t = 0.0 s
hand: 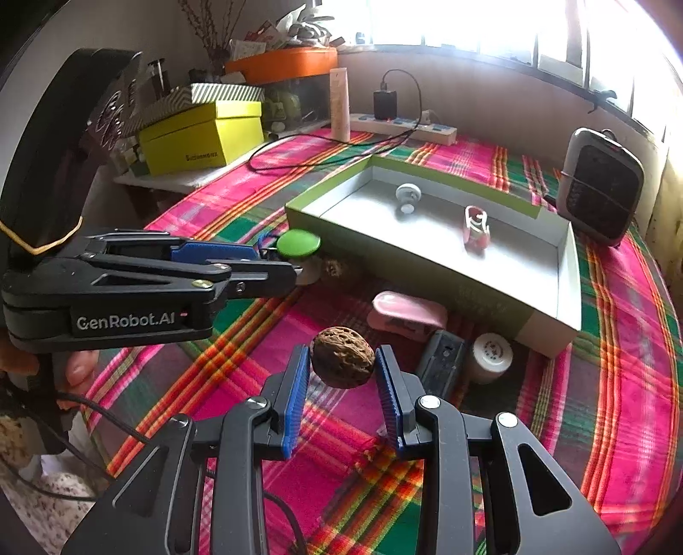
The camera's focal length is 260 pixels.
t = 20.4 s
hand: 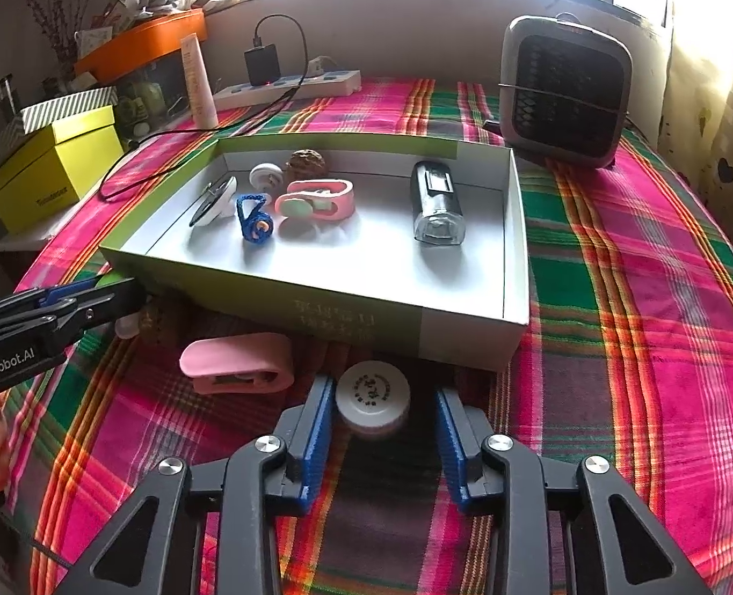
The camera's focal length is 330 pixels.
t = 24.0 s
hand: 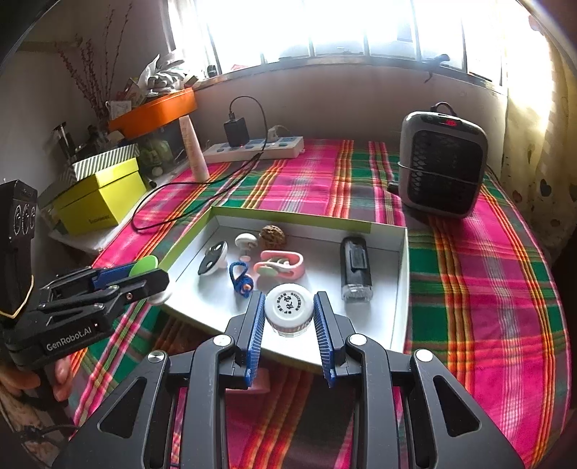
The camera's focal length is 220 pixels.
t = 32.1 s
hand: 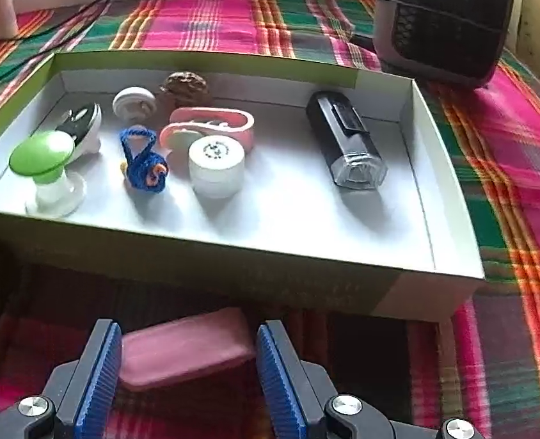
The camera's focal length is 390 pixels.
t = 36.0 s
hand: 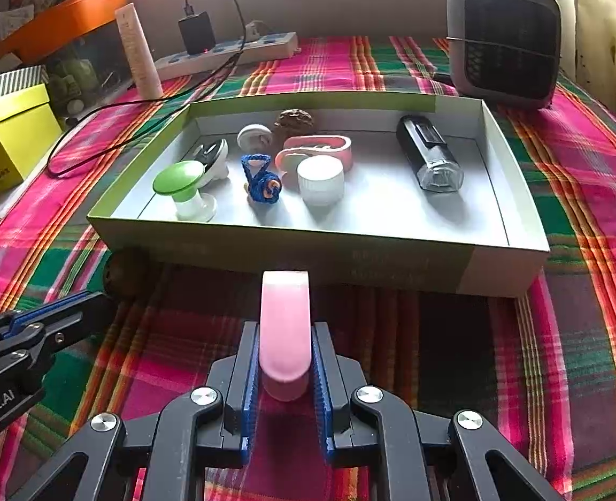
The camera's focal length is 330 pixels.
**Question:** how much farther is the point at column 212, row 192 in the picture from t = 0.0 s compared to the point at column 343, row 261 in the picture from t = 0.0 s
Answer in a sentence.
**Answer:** With the point at column 343, row 261 in the picture from t = 0.0 s set to zero depth, the point at column 212, row 192 in the picture from t = 0.0 s sits at 15.8cm.

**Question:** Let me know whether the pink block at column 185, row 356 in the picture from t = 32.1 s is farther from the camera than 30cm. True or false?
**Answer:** False

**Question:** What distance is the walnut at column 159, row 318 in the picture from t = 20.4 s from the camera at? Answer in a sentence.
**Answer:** The photo places the walnut at column 159, row 318 in the picture from t = 20.4 s at a depth of 14.0cm.

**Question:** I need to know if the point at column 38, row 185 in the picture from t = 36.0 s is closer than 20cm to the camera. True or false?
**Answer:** False

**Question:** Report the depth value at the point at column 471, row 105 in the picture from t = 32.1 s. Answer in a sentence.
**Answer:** Seen from the camera, the point at column 471, row 105 in the picture from t = 32.1 s lies at a depth of 29.4cm.

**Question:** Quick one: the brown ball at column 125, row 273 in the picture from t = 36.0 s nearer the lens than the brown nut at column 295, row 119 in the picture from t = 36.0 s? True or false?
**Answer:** True

